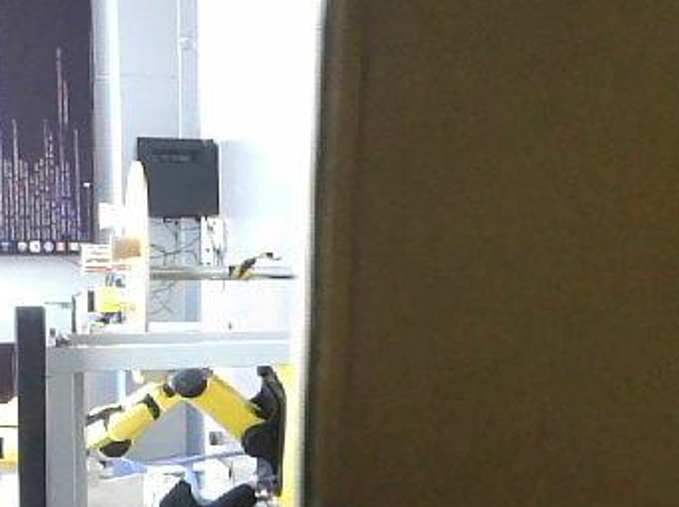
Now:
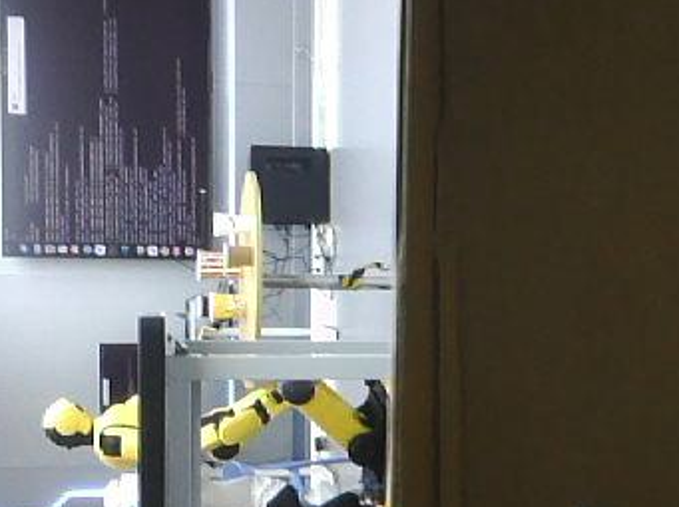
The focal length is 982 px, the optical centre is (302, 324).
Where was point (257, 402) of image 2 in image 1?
[147, 397]
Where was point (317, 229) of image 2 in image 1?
[207, 222]
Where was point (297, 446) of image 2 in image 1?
[191, 441]
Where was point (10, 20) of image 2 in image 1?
out of view
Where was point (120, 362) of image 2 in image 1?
[3, 363]
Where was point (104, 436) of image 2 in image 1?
out of view
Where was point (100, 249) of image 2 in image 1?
out of view
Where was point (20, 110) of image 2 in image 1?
out of view
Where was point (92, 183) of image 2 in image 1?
out of view
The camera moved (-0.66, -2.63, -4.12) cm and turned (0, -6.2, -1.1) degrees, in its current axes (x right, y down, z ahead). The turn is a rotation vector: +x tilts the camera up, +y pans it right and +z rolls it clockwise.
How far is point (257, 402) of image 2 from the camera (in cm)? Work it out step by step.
In image 1: (147, 397)
Lens distortion: small
With the camera's turn undone = (147, 397) rotated by (0, 6.2, 1.1) degrees = (253, 394)
Shift in y = 394 - 402 = -8 px, too small to triangulate
Depth by eye ≈ 303.8 cm
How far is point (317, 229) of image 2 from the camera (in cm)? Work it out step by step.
In image 1: (207, 222)
Lens distortion: small
With the camera's turn undone = (207, 222) rotated by (0, 6.2, 1.1) degrees = (316, 222)
Shift in y = 222 - 229 = -7 px, too small to triangulate
Depth by eye ≈ 472.0 cm
